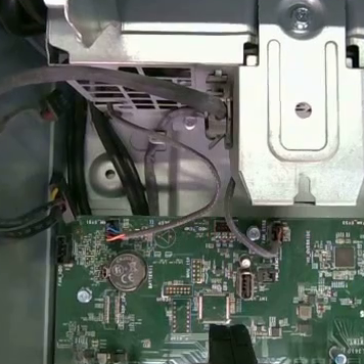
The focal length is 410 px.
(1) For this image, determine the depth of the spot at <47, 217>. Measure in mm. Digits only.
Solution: 190
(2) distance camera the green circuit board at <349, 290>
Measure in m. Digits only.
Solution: 0.225
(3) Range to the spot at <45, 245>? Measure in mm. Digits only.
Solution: 222
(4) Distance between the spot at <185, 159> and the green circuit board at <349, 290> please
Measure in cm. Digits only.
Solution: 12.1
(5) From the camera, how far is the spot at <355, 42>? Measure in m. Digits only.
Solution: 0.150
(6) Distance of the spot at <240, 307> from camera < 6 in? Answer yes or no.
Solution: no
